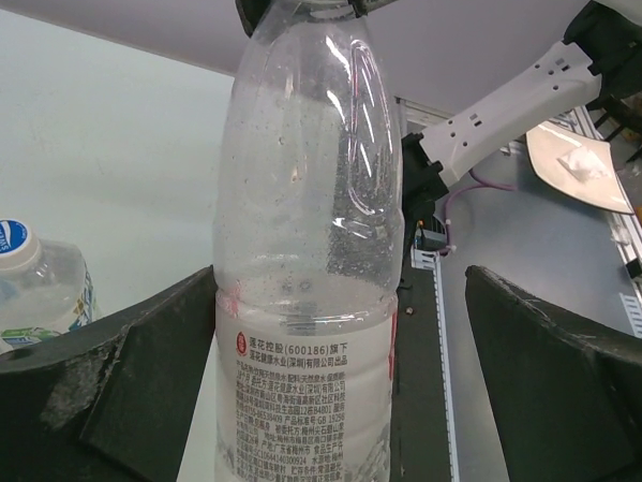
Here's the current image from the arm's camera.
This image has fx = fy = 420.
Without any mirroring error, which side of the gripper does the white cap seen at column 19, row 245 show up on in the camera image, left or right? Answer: left
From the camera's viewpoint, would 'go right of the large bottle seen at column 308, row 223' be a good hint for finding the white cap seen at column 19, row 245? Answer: no
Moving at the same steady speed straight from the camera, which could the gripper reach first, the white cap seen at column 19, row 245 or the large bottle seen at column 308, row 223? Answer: the large bottle
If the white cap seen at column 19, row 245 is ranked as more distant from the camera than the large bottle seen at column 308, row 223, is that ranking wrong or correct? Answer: correct
